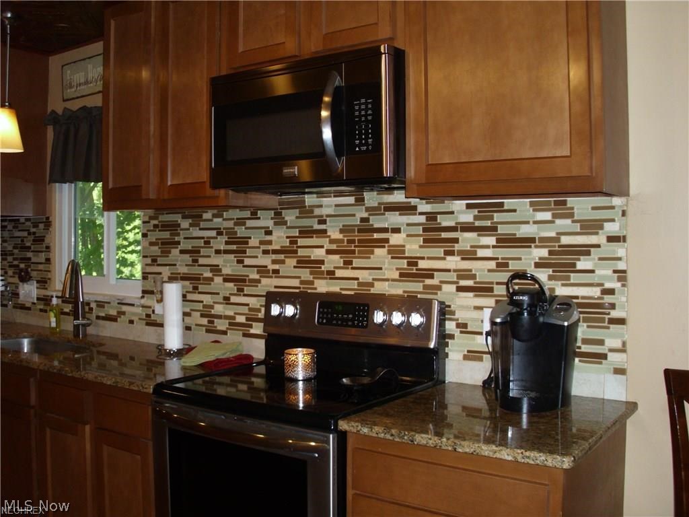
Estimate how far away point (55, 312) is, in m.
3.831
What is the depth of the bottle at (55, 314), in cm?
385.6
